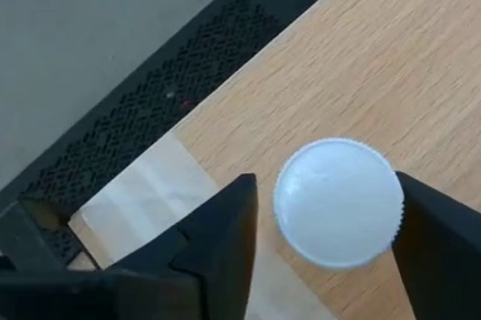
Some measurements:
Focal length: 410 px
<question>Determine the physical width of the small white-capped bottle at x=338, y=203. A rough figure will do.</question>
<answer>Looks like 1 inch.</answer>
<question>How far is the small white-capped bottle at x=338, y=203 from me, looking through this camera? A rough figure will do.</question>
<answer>About 3 inches.</answer>
